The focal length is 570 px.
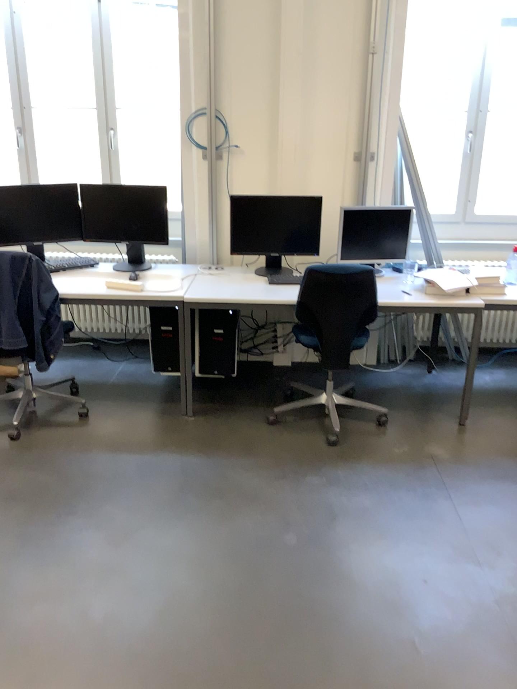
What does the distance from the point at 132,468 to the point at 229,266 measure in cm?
156

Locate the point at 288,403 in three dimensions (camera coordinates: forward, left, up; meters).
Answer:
(3.38, -0.18, -0.39)

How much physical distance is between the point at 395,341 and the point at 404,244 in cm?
83

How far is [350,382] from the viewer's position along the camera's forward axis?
3736 millimetres

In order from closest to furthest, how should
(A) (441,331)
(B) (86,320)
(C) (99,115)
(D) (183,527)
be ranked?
1. (D) (183,527)
2. (A) (441,331)
3. (C) (99,115)
4. (B) (86,320)

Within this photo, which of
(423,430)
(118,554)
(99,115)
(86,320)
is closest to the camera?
(118,554)

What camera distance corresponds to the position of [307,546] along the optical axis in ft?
7.50

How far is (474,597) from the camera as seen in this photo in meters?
2.04

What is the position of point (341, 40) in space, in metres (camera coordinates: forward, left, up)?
(3.44, -0.51, 1.78)

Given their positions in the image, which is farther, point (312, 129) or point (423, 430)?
point (312, 129)

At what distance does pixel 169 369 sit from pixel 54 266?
0.99 m

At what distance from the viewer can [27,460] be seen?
9.40ft

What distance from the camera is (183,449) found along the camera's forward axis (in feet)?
9.78

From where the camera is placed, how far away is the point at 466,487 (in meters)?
2.68

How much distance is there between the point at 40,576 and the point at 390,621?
1262 mm

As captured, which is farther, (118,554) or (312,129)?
(312,129)

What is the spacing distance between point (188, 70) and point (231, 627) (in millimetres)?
3117

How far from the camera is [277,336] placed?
4.05m

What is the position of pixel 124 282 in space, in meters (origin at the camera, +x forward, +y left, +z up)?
(3.34, 0.78, 0.32)

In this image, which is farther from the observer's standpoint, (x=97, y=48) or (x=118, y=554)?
(x=97, y=48)

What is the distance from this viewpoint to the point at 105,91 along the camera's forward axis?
13.7 feet

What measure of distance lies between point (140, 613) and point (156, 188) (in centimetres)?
248

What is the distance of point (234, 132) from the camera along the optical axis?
3668 millimetres
